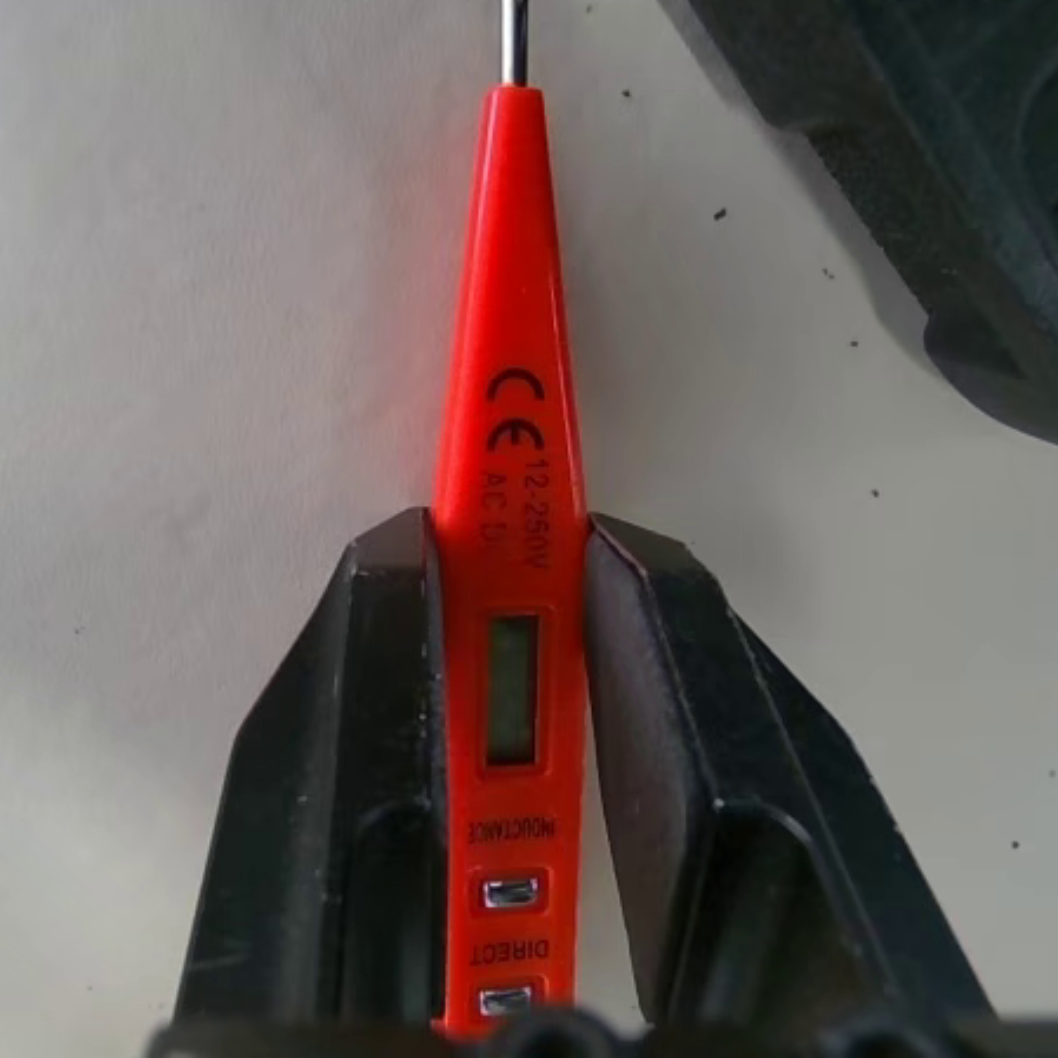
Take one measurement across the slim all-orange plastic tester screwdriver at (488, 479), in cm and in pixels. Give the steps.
True size ≈ 1.4 cm
Endpoints: (438, 481), (579, 478)
Size in pixels = √((579 - 438)² + (481 - 478)²) = 141 px
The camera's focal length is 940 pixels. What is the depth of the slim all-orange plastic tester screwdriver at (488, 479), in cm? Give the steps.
Depth = focal length · true size / size in pixels = 940 · 1.4 / 141 = 9.3 cm
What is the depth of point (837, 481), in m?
0.104
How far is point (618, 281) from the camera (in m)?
0.097
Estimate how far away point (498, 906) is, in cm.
10.4
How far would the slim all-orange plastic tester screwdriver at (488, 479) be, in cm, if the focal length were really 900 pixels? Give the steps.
Depth = focal length · true size / size in pixels = 900 · 1.4 / 141 = 8.9 cm
